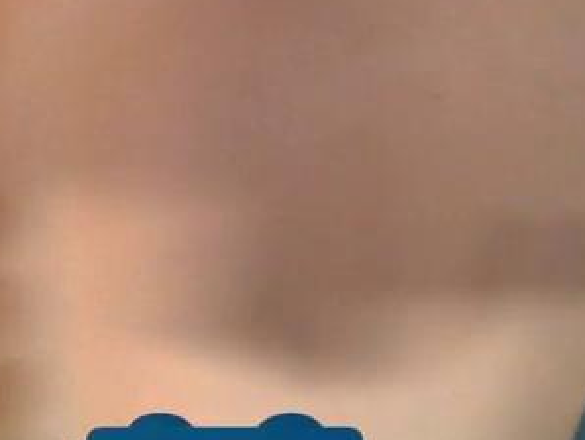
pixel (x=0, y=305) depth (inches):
5.2
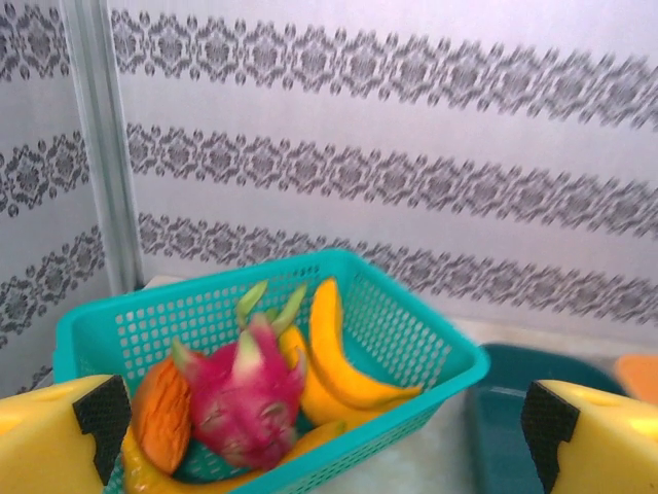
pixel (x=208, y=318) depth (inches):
18.5
